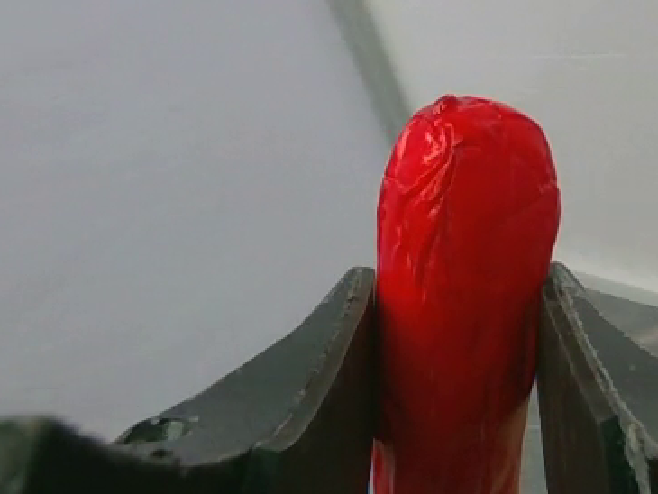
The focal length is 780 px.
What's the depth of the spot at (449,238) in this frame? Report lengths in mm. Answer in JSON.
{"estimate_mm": 117}

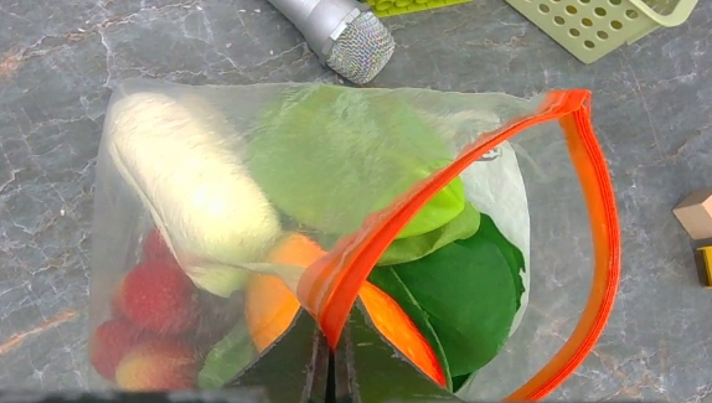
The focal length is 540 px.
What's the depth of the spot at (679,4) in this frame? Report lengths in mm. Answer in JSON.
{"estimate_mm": 365}

